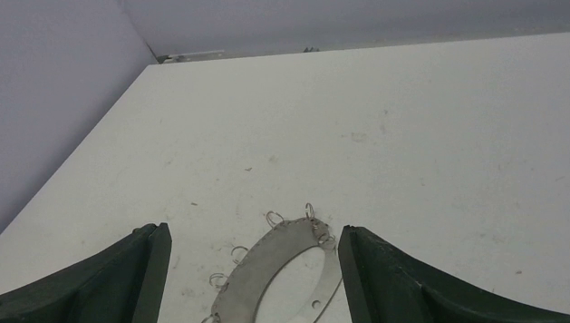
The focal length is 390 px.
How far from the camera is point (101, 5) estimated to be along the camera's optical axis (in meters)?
0.848

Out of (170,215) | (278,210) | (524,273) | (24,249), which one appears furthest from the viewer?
(24,249)

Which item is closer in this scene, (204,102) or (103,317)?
(103,317)

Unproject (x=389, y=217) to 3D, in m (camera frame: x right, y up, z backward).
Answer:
(0.114, -0.061, -0.436)

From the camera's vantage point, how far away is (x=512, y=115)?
0.478 meters

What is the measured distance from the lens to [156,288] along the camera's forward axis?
0.131m

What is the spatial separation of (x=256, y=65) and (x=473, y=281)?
21.70 inches

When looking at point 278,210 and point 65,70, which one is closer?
point 278,210

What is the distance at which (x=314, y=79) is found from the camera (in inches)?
26.26

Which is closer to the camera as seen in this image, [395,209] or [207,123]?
[395,209]

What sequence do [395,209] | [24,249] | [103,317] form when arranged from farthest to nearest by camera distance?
[24,249]
[395,209]
[103,317]

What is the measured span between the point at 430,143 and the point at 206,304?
327mm

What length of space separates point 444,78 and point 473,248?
0.269 m

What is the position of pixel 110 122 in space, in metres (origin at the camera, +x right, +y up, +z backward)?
(-0.374, 0.084, -0.825)

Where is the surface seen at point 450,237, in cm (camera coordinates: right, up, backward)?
(16.4, -7.5, -39.6)

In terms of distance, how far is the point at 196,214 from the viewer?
54.1 centimetres

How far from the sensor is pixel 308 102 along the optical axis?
2.062ft

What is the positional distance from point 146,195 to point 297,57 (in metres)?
0.366

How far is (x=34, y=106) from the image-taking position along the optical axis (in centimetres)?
74.0

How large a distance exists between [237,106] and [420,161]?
0.340 m

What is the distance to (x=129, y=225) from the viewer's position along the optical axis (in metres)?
0.572

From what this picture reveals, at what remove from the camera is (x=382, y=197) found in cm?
45.7

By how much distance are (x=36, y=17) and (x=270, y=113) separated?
0.498 metres
